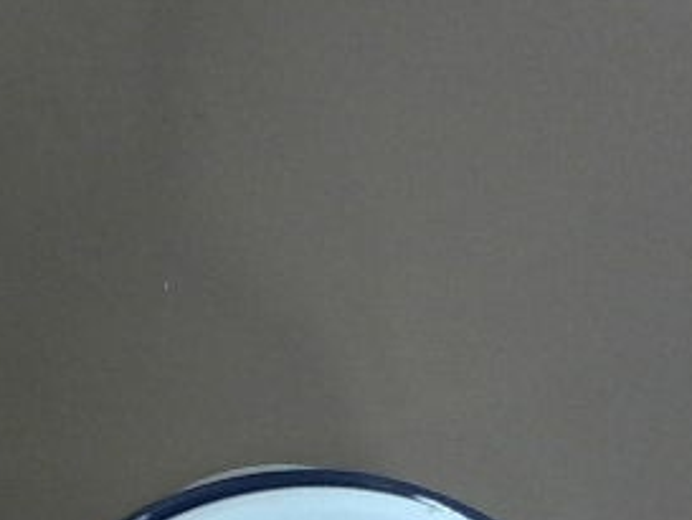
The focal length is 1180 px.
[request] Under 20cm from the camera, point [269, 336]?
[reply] no
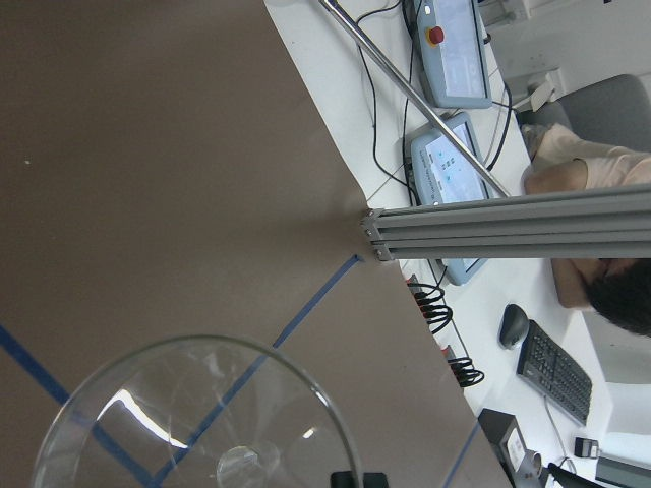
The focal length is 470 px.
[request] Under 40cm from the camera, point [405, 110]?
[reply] no
